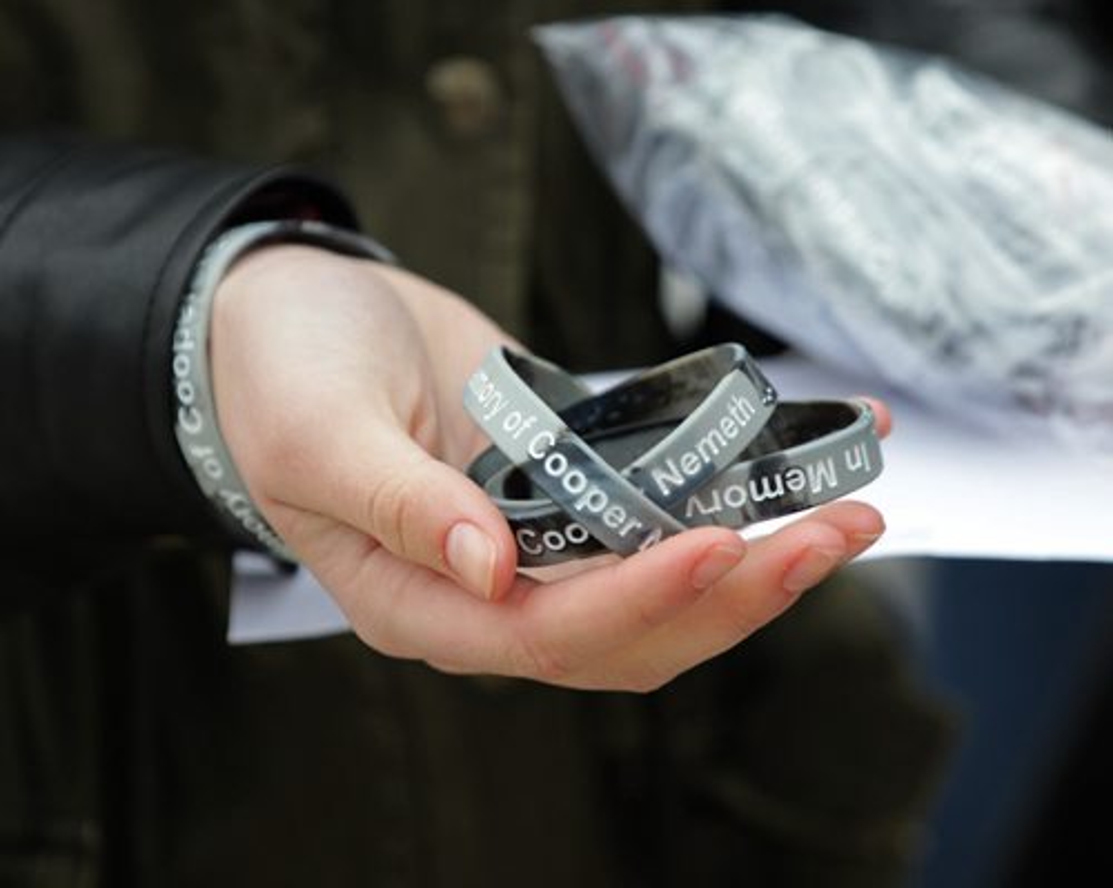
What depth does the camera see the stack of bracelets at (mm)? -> 361 mm.
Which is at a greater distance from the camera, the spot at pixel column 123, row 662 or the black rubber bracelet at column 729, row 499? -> The spot at pixel column 123, row 662.
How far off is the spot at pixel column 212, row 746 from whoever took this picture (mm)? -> 498 mm.
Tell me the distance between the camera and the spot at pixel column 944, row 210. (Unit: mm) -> 454 mm.
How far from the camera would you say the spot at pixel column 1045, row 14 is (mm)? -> 484 mm.
